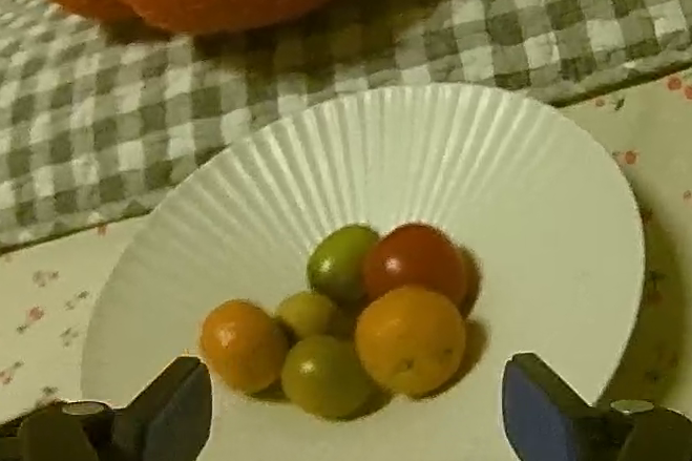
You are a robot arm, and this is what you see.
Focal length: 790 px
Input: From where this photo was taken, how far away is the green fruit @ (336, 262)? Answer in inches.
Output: Approximately 12 in
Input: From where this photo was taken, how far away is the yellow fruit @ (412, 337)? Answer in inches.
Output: Approximately 10 in
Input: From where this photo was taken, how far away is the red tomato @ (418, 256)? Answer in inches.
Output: Approximately 11 in
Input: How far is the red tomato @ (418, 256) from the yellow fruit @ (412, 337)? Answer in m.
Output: Approximately 0.04 m
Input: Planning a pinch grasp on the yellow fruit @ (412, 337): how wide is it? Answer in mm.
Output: Approximately 36 mm
